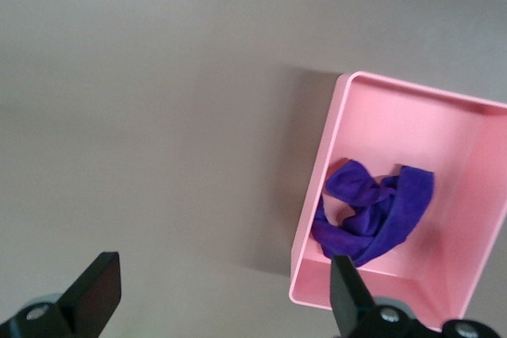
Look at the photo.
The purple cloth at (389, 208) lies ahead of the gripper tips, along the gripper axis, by 34 cm.
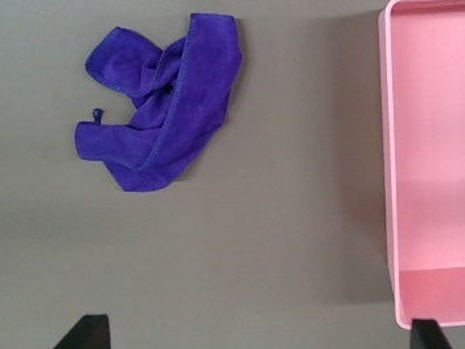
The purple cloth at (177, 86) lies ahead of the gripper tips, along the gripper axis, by 36 cm.
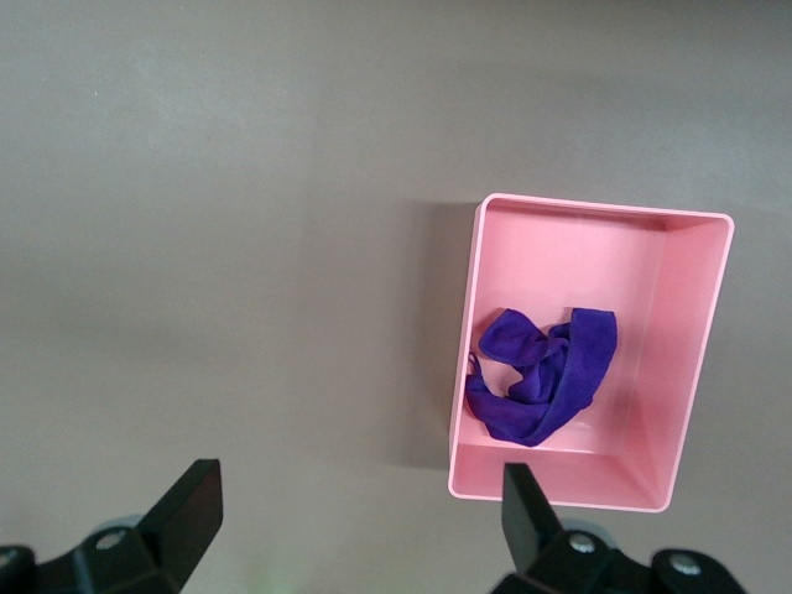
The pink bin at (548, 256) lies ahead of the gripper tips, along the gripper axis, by 40 cm.
